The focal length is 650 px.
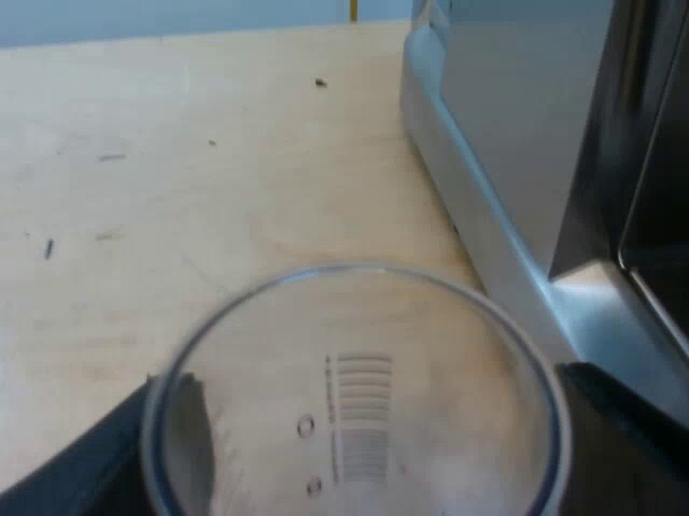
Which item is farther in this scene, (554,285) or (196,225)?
(196,225)

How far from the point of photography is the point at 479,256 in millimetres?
235

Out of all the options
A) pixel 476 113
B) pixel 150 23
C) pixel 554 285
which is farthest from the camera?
pixel 150 23

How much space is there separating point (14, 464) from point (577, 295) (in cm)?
17.4

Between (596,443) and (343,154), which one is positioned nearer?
(596,443)

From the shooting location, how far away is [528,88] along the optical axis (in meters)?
0.19

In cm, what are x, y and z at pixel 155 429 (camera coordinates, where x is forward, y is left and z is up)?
(9.8, 2.9, -2.3)

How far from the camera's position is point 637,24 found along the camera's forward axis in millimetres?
144

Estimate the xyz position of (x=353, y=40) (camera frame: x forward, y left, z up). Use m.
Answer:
(0.419, 0.000, 0.150)

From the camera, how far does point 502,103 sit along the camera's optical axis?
0.680ft

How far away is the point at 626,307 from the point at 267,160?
7.77 inches

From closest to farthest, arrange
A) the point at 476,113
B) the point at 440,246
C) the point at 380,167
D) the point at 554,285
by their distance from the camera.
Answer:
the point at 554,285 < the point at 476,113 < the point at 440,246 < the point at 380,167

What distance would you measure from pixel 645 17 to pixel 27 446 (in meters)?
0.21

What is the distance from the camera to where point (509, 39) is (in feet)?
0.65

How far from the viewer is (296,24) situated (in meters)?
0.83

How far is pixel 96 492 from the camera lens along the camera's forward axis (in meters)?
0.08

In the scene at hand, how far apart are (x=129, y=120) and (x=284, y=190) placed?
10.6 centimetres

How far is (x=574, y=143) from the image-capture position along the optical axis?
0.543 feet

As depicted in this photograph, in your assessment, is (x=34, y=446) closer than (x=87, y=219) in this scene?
Yes

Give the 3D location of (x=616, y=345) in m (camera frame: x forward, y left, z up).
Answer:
(0.167, -0.067, -0.018)

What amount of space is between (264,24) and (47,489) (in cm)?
81.9

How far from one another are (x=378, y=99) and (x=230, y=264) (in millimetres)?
151

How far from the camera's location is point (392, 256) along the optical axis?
271 millimetres
